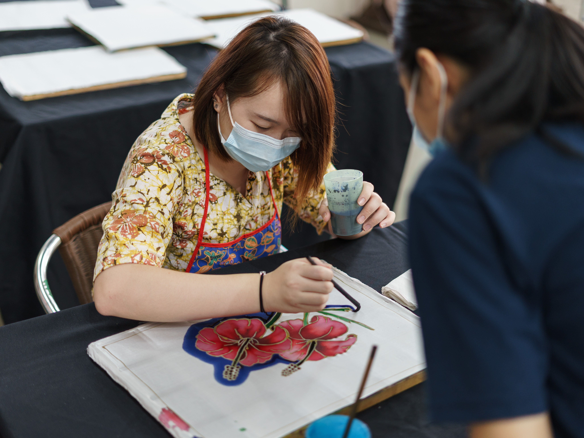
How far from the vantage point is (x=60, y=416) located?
0.76m

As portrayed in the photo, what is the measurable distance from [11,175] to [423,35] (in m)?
1.43

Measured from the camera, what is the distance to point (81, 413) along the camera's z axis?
766 mm

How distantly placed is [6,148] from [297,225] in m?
0.99

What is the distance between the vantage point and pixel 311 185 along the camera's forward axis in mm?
1288

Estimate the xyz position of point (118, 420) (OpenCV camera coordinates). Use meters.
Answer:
(-0.23, 0.27, 0.75)

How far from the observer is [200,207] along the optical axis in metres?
1.18

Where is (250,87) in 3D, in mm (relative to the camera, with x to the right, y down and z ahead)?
(-79, -251, 1073)

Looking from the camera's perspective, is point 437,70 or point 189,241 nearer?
point 437,70

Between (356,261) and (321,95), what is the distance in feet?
1.13

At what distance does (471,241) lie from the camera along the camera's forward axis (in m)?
0.46

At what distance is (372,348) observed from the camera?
0.62 m

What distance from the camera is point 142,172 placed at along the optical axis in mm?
1028

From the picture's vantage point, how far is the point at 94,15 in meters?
2.27

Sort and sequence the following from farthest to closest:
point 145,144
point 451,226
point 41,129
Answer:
point 41,129 → point 145,144 → point 451,226

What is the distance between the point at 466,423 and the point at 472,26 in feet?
1.14

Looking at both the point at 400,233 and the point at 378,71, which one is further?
the point at 378,71

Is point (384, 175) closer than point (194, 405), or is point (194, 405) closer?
point (194, 405)

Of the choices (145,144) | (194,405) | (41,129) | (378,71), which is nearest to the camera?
(194,405)

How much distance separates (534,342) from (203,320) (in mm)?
584

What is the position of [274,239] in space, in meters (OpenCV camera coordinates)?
(-0.04, 0.05, 1.35)

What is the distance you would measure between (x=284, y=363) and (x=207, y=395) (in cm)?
13

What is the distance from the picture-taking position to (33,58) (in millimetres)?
1926
